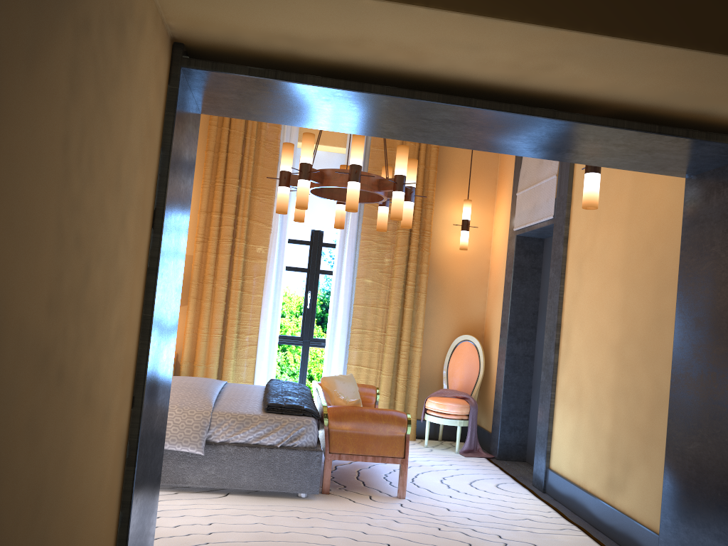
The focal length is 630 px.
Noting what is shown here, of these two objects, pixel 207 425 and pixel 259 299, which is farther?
pixel 259 299

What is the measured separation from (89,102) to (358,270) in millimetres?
5097

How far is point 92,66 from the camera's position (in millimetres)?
1499

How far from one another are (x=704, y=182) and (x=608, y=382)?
161cm

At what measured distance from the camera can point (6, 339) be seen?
3.87 ft

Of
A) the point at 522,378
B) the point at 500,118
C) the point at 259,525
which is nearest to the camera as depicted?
the point at 500,118

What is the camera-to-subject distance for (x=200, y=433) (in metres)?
4.00

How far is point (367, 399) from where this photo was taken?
19.0 ft

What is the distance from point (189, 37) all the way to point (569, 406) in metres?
3.72

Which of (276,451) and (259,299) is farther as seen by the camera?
(259,299)

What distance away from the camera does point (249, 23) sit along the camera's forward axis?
7.03 feet

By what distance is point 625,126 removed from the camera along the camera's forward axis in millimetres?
2575

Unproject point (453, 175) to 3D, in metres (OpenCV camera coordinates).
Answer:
(0.97, -1.21, 6.87)

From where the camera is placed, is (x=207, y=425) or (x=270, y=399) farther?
(x=270, y=399)

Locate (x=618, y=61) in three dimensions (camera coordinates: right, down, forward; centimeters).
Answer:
(87, -77, 216)

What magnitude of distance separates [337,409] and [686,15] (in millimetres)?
3101

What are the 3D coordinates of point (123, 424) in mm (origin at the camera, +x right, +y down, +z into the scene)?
(-836, 479, 2190)

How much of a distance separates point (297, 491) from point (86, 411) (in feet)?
8.53

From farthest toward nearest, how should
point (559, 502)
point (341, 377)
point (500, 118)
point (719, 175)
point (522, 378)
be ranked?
point (522, 378) > point (341, 377) > point (559, 502) > point (719, 175) > point (500, 118)

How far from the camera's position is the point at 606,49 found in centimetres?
208

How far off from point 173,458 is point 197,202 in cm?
321

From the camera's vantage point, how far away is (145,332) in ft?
7.57

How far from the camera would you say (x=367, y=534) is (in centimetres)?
360
